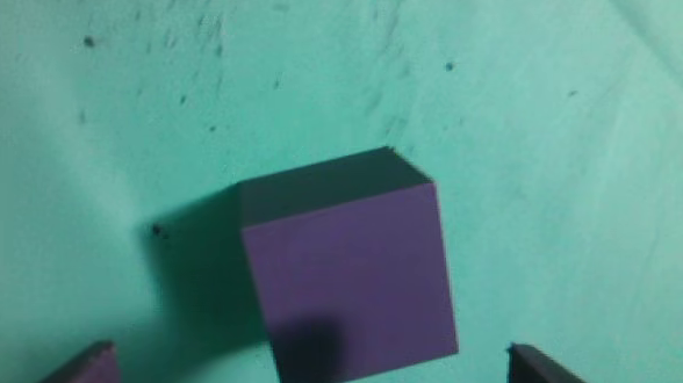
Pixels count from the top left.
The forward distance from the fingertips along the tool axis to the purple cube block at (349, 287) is 0.05 m.
